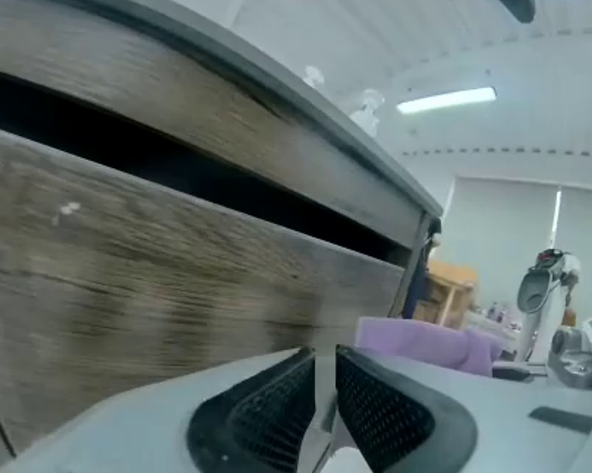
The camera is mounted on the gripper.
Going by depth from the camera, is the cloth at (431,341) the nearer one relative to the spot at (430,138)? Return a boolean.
True
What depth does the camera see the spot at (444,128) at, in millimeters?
2761
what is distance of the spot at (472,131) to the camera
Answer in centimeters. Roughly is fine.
249
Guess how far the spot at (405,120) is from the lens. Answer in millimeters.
3064
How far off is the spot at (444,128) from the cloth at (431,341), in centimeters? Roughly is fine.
383
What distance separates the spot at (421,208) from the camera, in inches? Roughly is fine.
9
